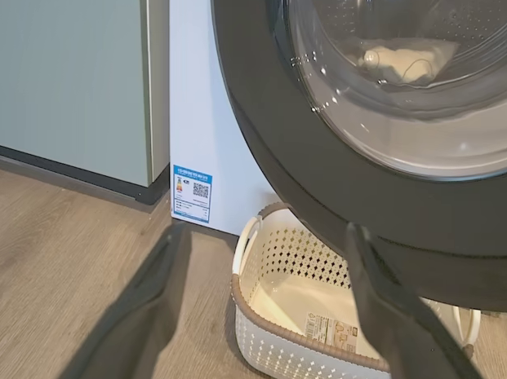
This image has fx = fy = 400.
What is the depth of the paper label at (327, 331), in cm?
57.7
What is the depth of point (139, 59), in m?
0.52
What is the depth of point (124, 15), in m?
0.49
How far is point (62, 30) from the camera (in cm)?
52.5
